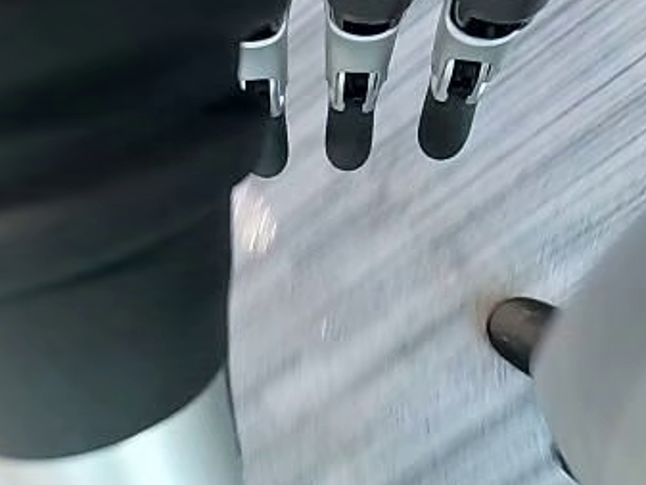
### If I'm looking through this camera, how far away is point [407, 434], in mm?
556 millimetres from the camera.

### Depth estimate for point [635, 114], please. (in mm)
I'd estimate 543 millimetres.

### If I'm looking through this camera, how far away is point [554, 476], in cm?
About 51.5 centimetres from the camera.

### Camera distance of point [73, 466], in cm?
That's 6.5 centimetres.

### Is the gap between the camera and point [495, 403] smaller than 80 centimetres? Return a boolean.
true

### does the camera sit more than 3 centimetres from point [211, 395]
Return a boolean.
true

